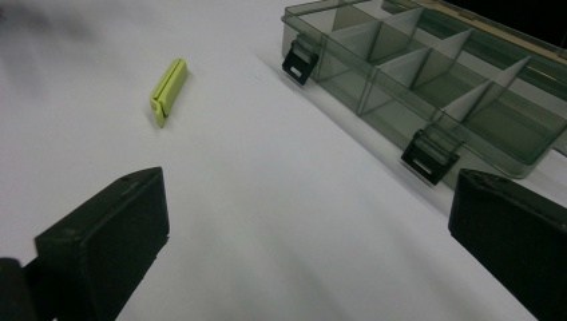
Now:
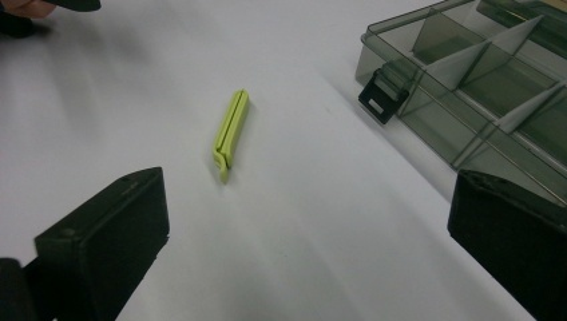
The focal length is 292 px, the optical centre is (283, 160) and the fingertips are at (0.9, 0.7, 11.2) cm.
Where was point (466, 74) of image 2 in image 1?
[370, 48]
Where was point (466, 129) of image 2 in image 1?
[359, 77]
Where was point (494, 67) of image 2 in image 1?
[397, 49]
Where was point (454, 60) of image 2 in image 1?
[355, 32]
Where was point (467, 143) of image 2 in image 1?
[362, 90]
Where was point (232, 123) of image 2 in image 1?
[170, 80]
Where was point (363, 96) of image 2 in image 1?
[285, 65]
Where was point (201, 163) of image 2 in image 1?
[140, 115]
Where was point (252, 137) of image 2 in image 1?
[188, 95]
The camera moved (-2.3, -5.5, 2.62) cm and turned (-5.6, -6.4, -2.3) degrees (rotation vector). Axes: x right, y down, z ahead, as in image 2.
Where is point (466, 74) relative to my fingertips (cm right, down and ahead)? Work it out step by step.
Match in image 1: (370, 48)
Lens distortion: small
With the camera's turn undone = (370, 48) rotated by (5.6, 6.4, 2.3) degrees = (417, 13)
Disparity in y = 13 - 74 = -61 px
Pixels from centre = 13 - 160 = -147 px
Depth = (focal length * move down - pixels from centre * move ahead) / disparity = (292 * (-5.5) - (-147) * 2.62) / (-61) = (-1606 - (-385.14)) / (-61) = -1220.86 / (-61) = 20.0 cm
Right of the camera ≈ 12.7 cm
Down from the camera ≈ -5.9 cm
From the fingertips = (right, down, depth) - fingertips = (12.7, -5.9, 20.0) - (0.9, 0.7, 11.2) = (11.8, -6.6, 8.8) cm
Would the fingertips close on that exact spot? no
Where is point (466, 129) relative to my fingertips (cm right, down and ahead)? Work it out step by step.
Match in image 1: (359, 77)
Lens distortion: small
With the camera's turn undone = (359, 77) rotated by (5.6, 6.4, 2.3) degrees = (402, 45)
Disparity in y = 45 - 129 = -84 px
Pixels from centre = 45 - 160 = -115 px
Depth = (focal length * move down - pixels from centre * move ahead) / disparity = (292 * (-5.5) - (-115) * 2.62) / (-84) = (-1606 - (-301.3)) / (-84) = -1304.7 / (-84) = 15.5 cm
Right of the camera = (x - centre x) * depth / focal length = (466 - 283) * 15.5 / 292 = 9.7 cm
Down from the camera = (y - centre y) * depth / focal length = (129 - 160) * 15.5 / 292 = -1.6 cm
From the fingertips = (right, down, depth) - fingertips = (9.7, -1.6, 15.5) - (0.9, 0.7, 11.2) = (8.8, -2.3, 4.3) cm
Would the fingertips close on that exact spot? no
